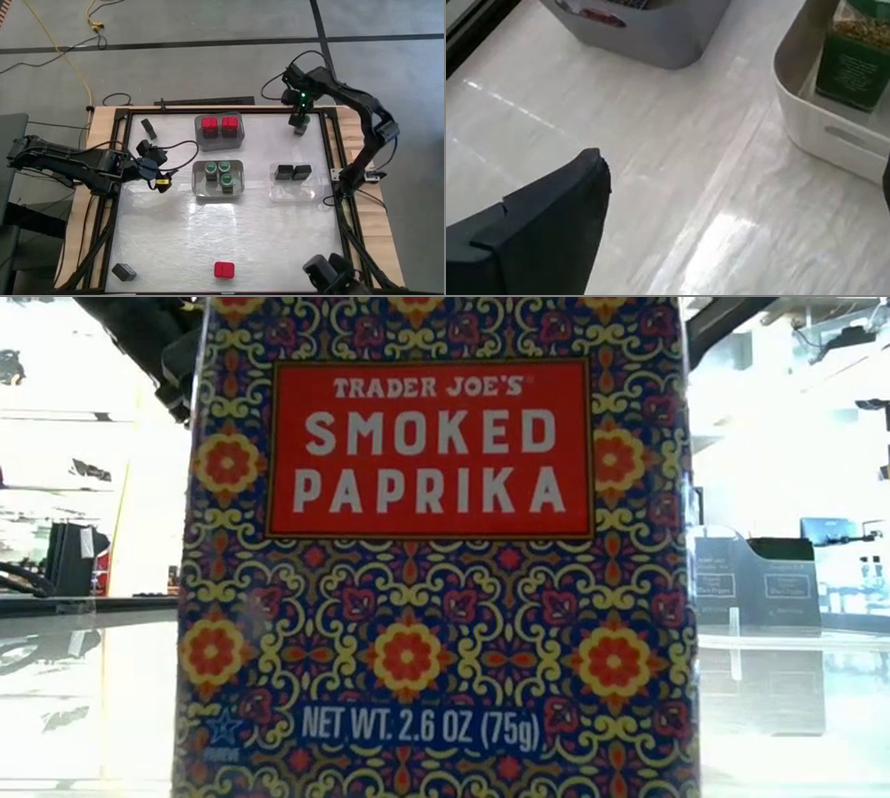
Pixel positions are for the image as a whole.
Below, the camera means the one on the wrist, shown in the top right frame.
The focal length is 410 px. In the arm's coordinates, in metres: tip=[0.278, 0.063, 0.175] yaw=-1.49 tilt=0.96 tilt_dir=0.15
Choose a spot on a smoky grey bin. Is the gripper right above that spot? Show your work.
Smoky grey bin: at (680, 19)
Going straight down, the gripper lands at: (755, 284)
Offset right in the picture ≈ -0.037 m
Offset up in the picture ≈ 0.145 m
Picture right, in the arm's axes = (cos(yaw), sin(yaw)) = (cos(-1.49), sin(-1.49)) = (0.081, -0.997)
Picture up, in the arm's axes = (-sin(yaw), cos(yaw)) = (0.997, 0.081)
Move = offset right × picture right + offset up × picture up = -0.037 × (0.081, -0.997) + 0.145 × (0.997, 0.081) = (0.142, 0.049) m
New position = tip + move = (0.278, 0.063) + (0.142, 0.049) = (0.420, 0.112) m
Length of the move = √(0.142² + 0.049²) = 0.150 m
Lined up (within 0.02 m)? 0.150 ≥ 0.02, so no
